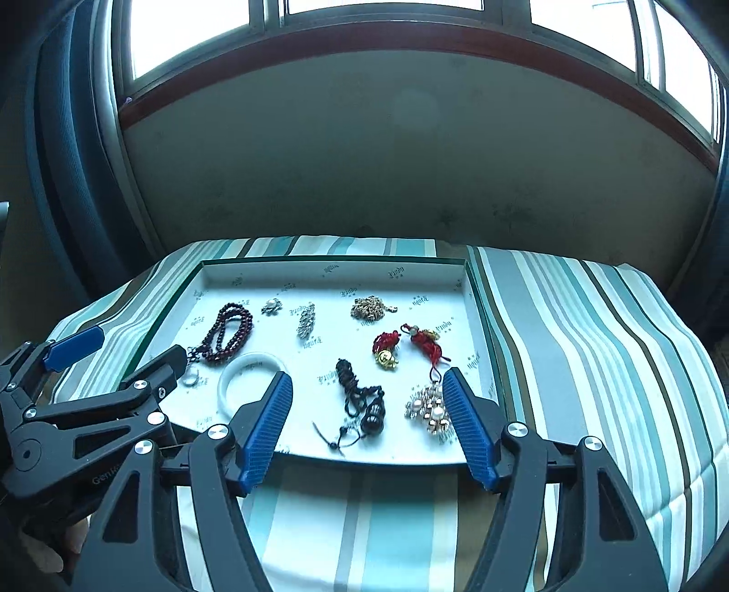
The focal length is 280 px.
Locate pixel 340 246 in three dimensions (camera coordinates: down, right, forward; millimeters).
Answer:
(-84, -40, 381)

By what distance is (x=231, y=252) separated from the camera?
1.371 ft

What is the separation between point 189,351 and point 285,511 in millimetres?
189

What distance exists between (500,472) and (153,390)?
124 millimetres

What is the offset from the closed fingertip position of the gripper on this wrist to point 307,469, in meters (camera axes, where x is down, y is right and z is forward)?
(0.078, -0.045, 0.038)

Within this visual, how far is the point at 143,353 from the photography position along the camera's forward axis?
0.687ft

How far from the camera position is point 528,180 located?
0.513 meters

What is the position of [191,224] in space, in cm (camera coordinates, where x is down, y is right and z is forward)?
(-24.2, -52.5, 67.4)

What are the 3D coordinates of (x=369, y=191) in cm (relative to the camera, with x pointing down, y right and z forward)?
(-25.9, -0.1, 58.9)

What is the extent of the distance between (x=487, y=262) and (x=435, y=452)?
10.89 inches

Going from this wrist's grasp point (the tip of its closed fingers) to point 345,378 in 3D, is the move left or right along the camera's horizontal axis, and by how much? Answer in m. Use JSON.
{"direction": "left", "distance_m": 0.020}

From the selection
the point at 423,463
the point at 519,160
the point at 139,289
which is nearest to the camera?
the point at 423,463

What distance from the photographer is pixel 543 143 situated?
44.4cm

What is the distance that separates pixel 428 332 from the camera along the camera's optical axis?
0.765 ft

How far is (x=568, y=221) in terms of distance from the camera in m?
0.560

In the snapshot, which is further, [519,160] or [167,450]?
[519,160]

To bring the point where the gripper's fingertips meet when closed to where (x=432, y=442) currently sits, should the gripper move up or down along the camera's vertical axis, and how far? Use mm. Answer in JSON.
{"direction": "down", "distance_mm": 60}

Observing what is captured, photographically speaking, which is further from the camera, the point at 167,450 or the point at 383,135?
the point at 383,135

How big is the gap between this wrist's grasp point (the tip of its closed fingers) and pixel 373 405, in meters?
0.071

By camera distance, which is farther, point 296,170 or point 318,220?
point 318,220

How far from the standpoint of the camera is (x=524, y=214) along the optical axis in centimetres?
57.5

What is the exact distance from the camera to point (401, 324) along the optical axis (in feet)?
0.866

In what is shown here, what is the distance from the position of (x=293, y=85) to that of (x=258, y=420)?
1.998 feet

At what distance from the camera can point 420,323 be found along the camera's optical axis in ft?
0.863

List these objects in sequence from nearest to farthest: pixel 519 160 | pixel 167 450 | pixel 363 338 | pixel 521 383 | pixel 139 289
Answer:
pixel 167 450
pixel 521 383
pixel 363 338
pixel 139 289
pixel 519 160

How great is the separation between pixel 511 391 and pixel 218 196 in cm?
75.0

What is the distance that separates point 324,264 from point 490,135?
46.1cm
